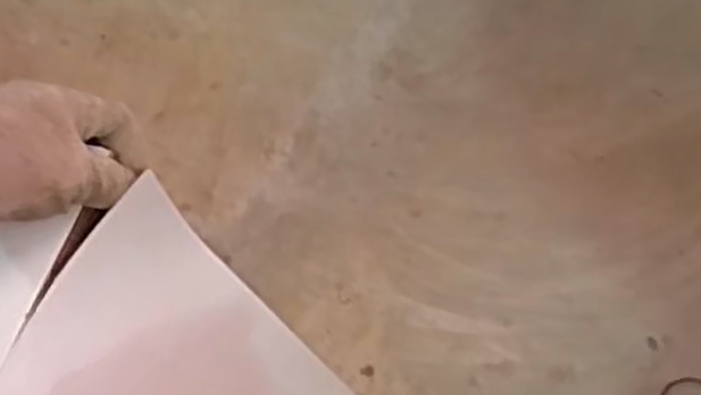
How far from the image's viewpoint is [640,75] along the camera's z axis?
1.37 m

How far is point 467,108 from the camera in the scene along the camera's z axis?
54.55 inches

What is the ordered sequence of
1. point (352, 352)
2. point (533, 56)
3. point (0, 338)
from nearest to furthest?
point (0, 338), point (352, 352), point (533, 56)

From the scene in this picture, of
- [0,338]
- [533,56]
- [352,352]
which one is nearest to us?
[0,338]

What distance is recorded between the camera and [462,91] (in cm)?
140.1

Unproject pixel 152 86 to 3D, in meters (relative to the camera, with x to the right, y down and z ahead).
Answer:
(-0.337, -0.192, 1.518)

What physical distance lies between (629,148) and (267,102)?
612 millimetres

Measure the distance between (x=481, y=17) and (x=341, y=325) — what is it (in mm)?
575

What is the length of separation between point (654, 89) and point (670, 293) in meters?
0.36

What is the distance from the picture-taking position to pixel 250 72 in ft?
4.90

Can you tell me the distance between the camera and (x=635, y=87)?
53.80 inches

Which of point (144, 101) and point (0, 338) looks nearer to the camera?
point (0, 338)

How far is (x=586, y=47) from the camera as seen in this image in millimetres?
1416

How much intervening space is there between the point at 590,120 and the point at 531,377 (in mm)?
452

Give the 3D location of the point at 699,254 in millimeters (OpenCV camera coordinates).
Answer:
(501, 83, 1175)

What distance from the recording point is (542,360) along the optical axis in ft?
4.11

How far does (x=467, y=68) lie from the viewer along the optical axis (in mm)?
1422

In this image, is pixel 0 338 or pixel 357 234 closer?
pixel 0 338

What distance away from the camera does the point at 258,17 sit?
1510 millimetres

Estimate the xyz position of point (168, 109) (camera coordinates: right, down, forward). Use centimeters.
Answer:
(-30.8, -15.1, 150.5)

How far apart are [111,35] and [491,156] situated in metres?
0.71

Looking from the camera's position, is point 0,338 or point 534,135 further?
point 534,135

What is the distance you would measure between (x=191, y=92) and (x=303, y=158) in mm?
244
